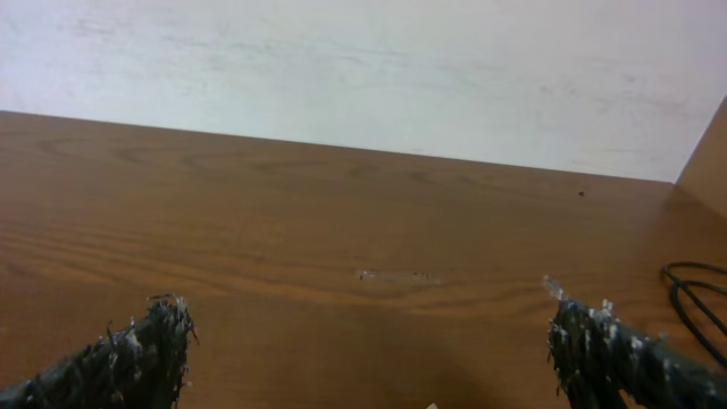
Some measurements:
- Euclidean distance the surface at (507,133) to the surface at (202,310): 51.8 centimeters
- Euclidean distance the surface at (272,350) to the surface at (309,301): 5.6 centimeters
- Euclidean distance the surface at (165,292) to the surface at (106,198): 18.6 centimeters
- nearer the camera, the surface at (202,310) or the surface at (507,133): the surface at (202,310)
- more distant of the surface at (106,198) / the surface at (309,301): the surface at (106,198)
- the surface at (720,103) camera depth: 56.7 centimeters
